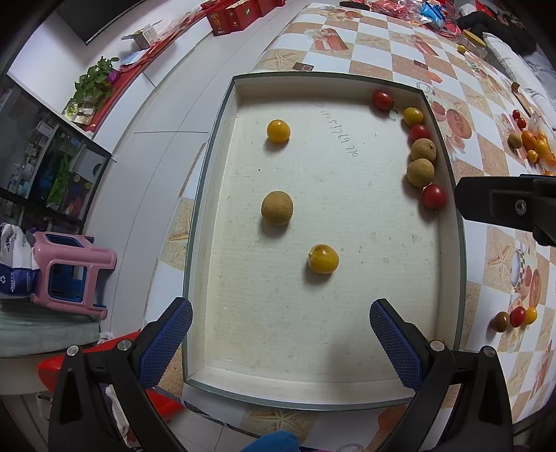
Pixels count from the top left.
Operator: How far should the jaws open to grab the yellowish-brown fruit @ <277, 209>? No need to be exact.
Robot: 1 inch
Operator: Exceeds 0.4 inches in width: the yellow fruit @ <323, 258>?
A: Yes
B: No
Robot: A: Yes
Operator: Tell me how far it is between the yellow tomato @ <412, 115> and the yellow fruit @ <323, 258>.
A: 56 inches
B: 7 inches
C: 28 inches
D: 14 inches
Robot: B: 7 inches
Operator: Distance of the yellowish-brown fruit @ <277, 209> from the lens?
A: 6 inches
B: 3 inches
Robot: A: 6 inches
